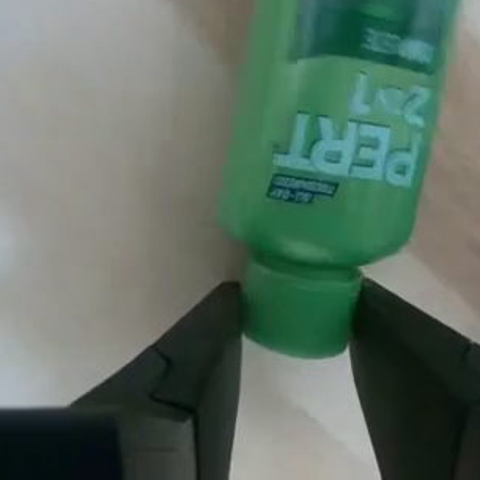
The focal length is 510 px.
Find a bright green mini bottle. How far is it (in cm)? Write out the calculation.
Location: (350, 88)
Endpoints: (240, 105), (430, 143)
Size in the image = sqrt((430 - 240)^2 + (143 - 105)^2) = 194 px
Actual size ≈ 3.7 cm
Depth = focal length * actual size / size in the image = 510 * 3.7 / 194 = 9.7 cm
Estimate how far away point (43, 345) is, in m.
0.110
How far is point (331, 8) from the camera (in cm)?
8.8
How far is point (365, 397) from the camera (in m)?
0.089
